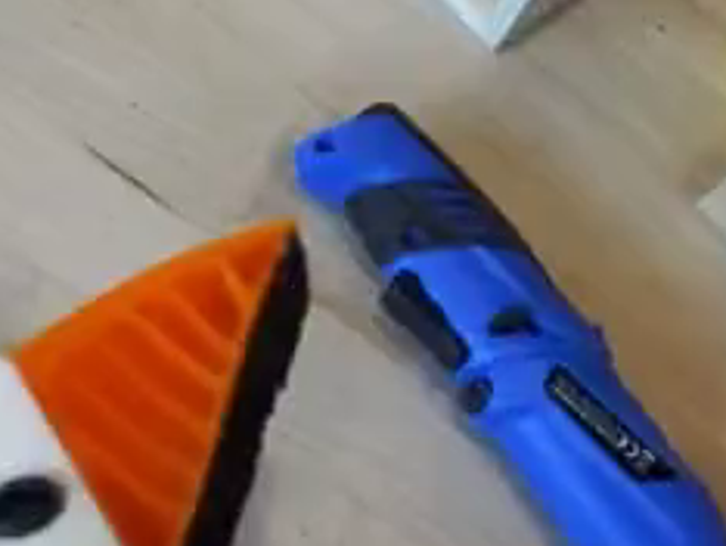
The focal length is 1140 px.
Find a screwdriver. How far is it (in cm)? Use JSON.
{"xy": [519, 380], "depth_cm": 35.0}
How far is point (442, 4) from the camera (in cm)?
44.3
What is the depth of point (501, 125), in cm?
43.2
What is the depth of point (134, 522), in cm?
12.3
